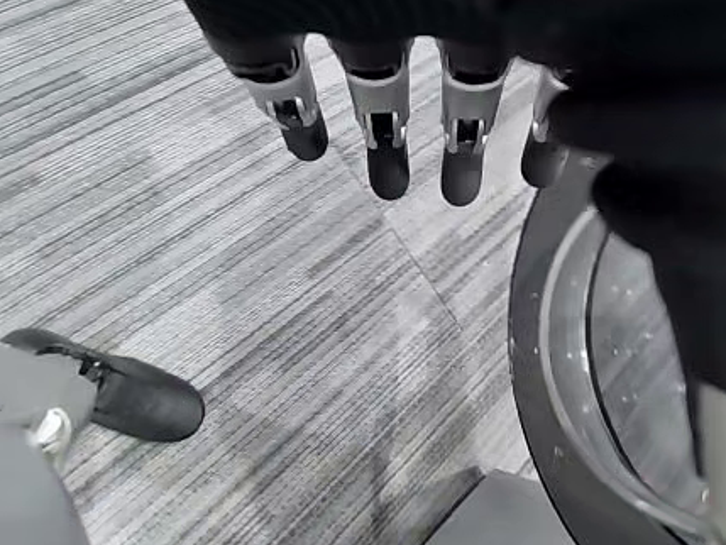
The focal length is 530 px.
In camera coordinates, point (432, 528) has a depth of 0.576m.
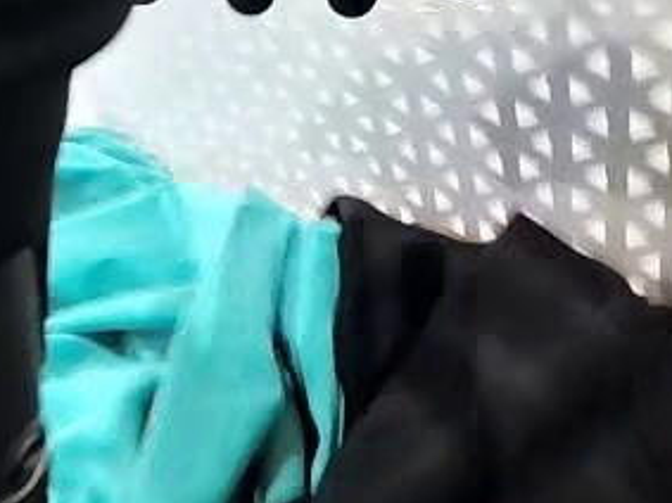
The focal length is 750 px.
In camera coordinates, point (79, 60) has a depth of 0.062m.
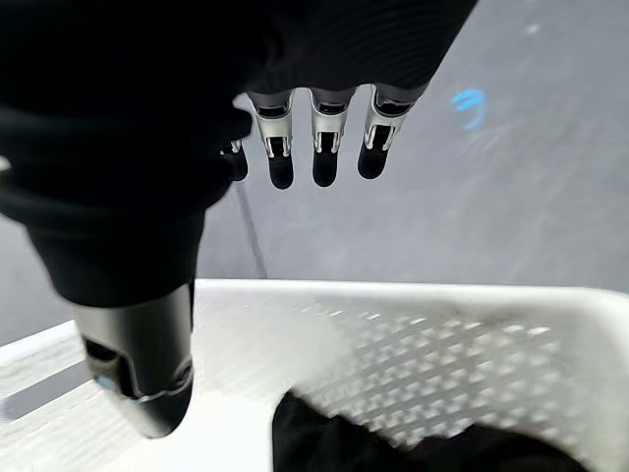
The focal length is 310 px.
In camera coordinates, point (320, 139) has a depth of 0.154m.
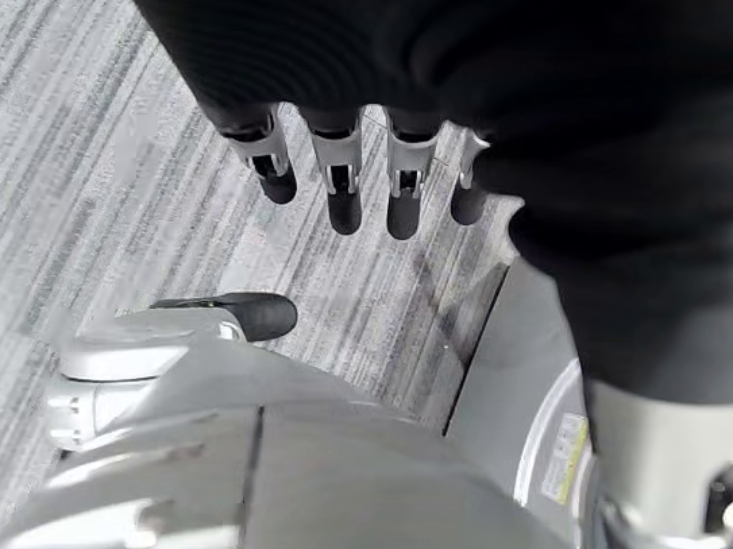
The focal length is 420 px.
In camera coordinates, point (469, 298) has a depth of 0.602m.
